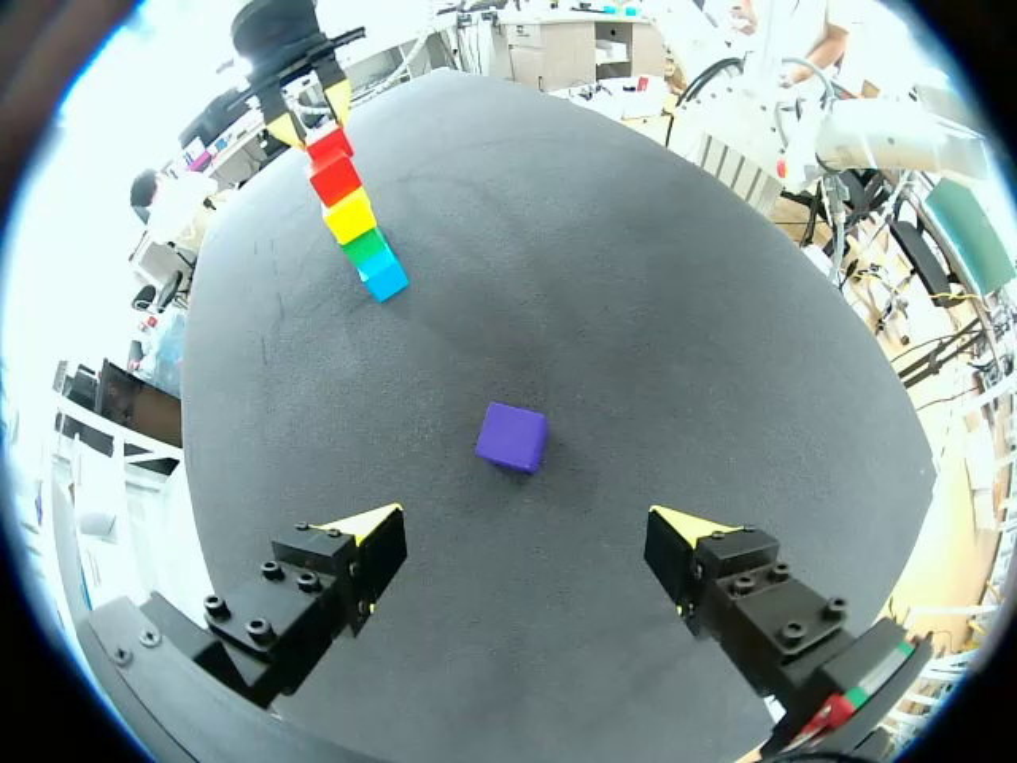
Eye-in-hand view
1. Does the purple cube at pixel (x=514, y=433) span more than 0.7 inches in width?
A. No B. Yes
B
2. The yellow cube at pixel (x=347, y=218) is where the purple cube at pixel (x=514, y=433) has to end up. Which way does it move, left or right?
A. right B. left
B
3. Which vertical direction in the frame gets the purple cube at pixel (x=514, y=433) over to the yellow cube at pixel (x=347, y=218)?
A. up B. down
A
